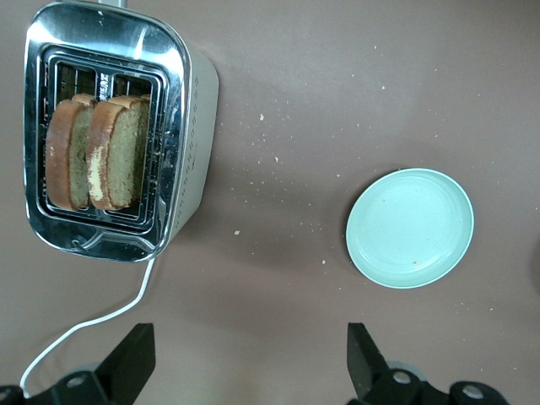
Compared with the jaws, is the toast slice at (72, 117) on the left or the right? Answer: Compared with the jaws, the toast slice at (72, 117) is off to the left.
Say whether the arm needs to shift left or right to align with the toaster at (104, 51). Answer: From the hand's current position, the toaster at (104, 51) is to the left.
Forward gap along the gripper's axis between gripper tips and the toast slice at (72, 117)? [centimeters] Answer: Projected onto the approach axis, the distance from the fingertips to the toast slice at (72, 117) comes to 11.9 centimeters.
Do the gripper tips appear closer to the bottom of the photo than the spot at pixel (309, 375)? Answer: No.
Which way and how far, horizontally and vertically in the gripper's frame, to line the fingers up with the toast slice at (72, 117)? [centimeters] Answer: To center the toast slice at (72, 117) on the tool axis, the gripper moves 15.8 centimeters to the left and 12.7 centimeters up.
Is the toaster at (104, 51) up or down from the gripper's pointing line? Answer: To aim directly at the toaster at (104, 51), the end effector must shift, in its own frame, up.
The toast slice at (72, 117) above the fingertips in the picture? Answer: Yes.
